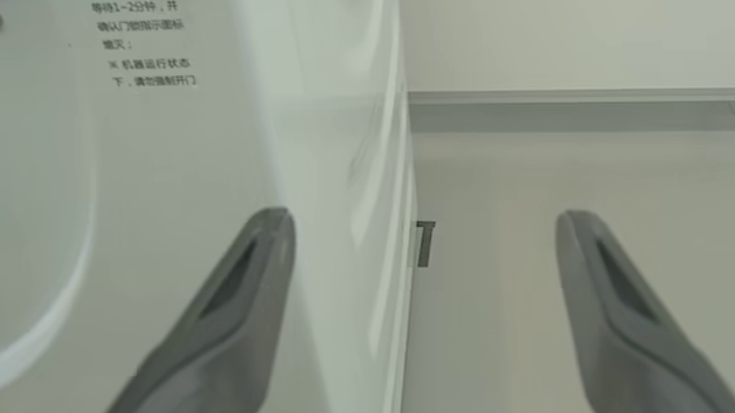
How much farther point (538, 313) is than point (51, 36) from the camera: 44.7 cm.
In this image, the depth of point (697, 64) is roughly 83.4 cm.
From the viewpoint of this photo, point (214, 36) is 21.3 cm away.
